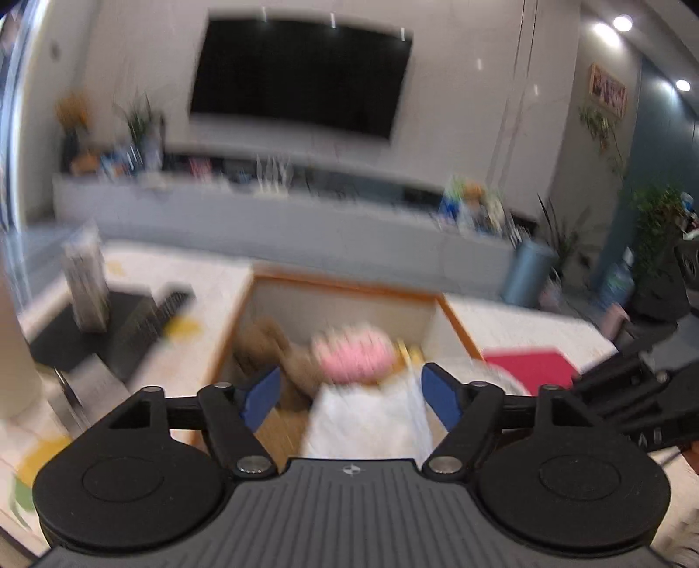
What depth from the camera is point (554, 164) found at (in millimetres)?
1870

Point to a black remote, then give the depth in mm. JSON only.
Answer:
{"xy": [144, 323], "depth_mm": 390}

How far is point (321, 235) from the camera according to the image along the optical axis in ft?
5.950

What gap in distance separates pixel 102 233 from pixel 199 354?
1891mm

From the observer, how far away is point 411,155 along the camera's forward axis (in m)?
1.865

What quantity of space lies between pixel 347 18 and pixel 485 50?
891 mm

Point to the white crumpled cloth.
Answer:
(367, 420)

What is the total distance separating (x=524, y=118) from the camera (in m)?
1.729

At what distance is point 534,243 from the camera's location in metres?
1.692

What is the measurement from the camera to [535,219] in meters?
2.067

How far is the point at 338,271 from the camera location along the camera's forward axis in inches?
69.08

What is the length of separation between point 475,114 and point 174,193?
75.39 inches

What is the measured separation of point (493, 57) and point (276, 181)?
163.3cm

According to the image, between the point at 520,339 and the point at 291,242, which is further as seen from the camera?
the point at 291,242

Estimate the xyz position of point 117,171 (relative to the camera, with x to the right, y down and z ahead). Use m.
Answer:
(-1.546, -0.822, 1.621)

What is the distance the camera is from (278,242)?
182.4cm

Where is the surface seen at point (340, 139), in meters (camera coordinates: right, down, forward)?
(-0.071, -0.946, 1.812)
